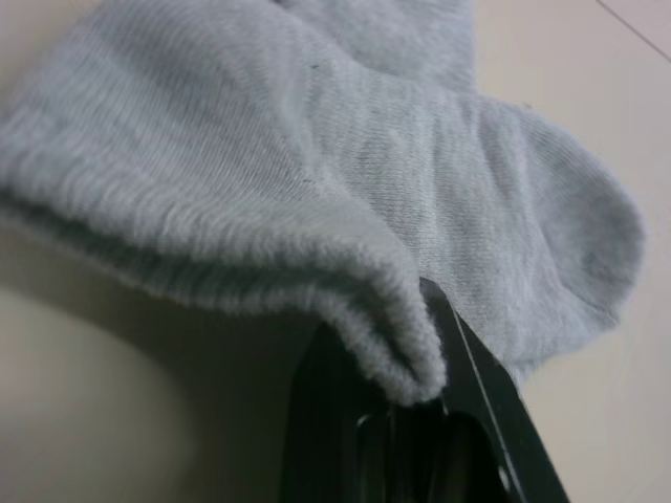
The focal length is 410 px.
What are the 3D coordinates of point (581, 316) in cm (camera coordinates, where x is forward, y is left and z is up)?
(11.9, -7.3, -1.9)

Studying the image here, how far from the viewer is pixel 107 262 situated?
0.200ft

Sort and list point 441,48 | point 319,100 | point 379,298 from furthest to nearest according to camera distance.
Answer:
point 441,48 > point 319,100 > point 379,298

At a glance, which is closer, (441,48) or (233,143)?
(233,143)

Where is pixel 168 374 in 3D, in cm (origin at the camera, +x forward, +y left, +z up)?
(7.6, 3.0, -2.3)

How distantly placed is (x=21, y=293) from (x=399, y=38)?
10.8 centimetres

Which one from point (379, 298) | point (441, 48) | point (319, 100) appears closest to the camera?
point (379, 298)

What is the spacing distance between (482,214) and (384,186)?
0.104 ft

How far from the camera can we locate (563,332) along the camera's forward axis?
11.3 centimetres

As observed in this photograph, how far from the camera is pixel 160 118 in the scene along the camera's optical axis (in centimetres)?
6.6

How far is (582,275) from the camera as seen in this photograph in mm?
126

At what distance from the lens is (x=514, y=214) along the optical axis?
114mm

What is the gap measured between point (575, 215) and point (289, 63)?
0.326 feet

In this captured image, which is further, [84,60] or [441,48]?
[441,48]

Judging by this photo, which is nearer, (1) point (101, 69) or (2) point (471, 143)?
(1) point (101, 69)

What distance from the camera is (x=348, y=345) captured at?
6.1cm

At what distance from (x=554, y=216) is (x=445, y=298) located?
0.076 meters

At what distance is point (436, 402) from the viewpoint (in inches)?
2.24

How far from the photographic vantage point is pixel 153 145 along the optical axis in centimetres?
6.4

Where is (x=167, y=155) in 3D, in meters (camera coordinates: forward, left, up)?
(0.065, 0.026, 0.015)

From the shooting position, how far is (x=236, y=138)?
7.1 cm

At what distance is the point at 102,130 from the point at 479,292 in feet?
0.285

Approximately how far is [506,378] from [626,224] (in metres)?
0.094
